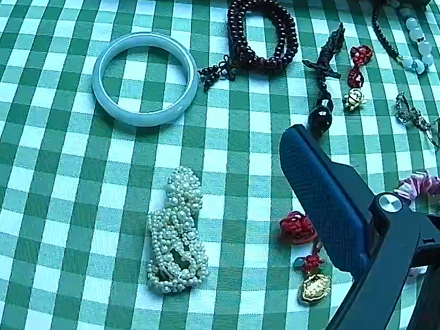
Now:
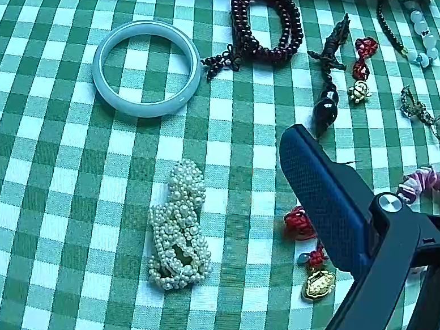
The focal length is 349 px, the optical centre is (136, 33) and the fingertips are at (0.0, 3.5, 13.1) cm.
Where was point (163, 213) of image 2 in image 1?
[160, 219]
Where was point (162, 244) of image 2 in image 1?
[161, 248]
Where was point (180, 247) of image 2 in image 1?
[178, 252]
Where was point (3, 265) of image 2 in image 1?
[5, 270]
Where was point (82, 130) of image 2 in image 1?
[82, 139]
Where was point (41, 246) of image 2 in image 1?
[43, 251]
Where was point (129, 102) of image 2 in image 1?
[128, 112]
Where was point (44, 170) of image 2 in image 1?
[45, 178]
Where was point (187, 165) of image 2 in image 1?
[184, 173]
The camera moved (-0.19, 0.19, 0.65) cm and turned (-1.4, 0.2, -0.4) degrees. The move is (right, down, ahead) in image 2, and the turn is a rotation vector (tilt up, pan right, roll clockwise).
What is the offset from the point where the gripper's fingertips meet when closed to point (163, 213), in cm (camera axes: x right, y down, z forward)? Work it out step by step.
Match in image 1: (160, 219)
Lens distortion: too large to triangulate
Depth ≈ 15.9 cm
Right of the camera ≈ 1.3 cm
Down from the camera ≈ 9.1 cm
From the fingertips = (right, down, depth) − fingertips = (1.3, 9.1, 15.9) − (0.0, 3.5, 13.1) = (1.3, 5.6, 2.8) cm
Between the fingers? no
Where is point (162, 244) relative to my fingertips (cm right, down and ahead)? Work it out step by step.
Match in image 1: (161, 248)
Lens distortion: too large to triangulate
Depth ≈ 15.0 cm
Right of the camera ≈ 1.3 cm
Down from the camera ≈ 10.4 cm
From the fingertips = (right, down, depth) − fingertips = (1.3, 10.4, 15.0) − (0.0, 3.5, 13.1) = (1.3, 6.9, 1.9) cm
Between the fingers? no
